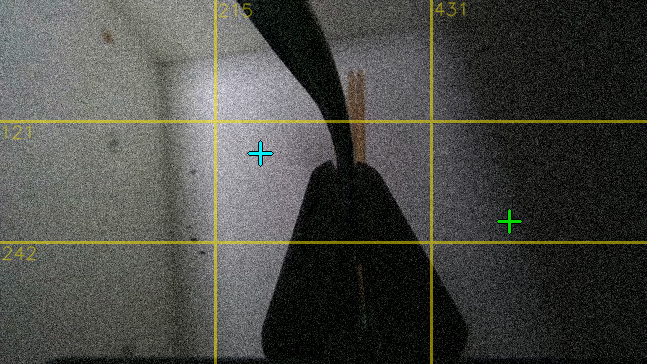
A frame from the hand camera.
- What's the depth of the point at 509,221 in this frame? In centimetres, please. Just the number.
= 20.5
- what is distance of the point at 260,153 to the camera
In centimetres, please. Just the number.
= 22.5
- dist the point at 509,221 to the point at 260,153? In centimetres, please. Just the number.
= 16.8
